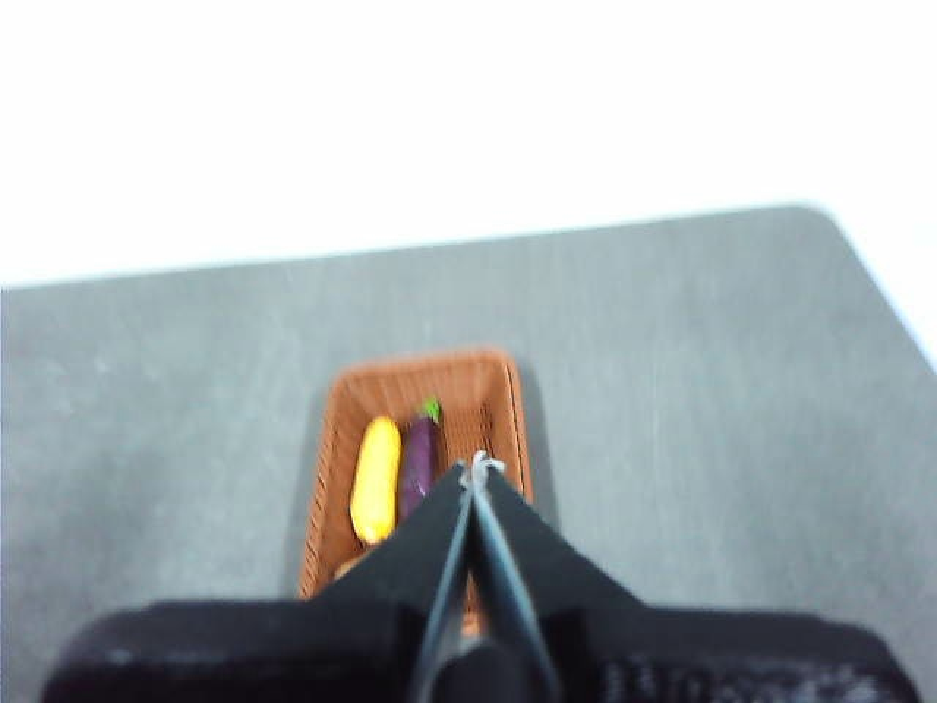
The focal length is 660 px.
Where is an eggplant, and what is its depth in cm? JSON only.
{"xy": [417, 465], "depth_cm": 60.2}
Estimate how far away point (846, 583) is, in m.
0.538
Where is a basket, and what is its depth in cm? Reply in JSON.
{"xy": [476, 384], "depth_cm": 68.4}
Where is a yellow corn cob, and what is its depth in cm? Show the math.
Pixel: (378, 454)
Edges: (355, 478), (396, 481)
Size in the image = √((396 − 355)² + (481 − 478)²) = 41 px
Physical size ≈ 3.7 cm
Distance from the camera = focal length × physical size ÷ size in the image = 660 × 3.7 ÷ 41 = 59.6 cm
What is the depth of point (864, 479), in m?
0.602
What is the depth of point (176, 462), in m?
0.697
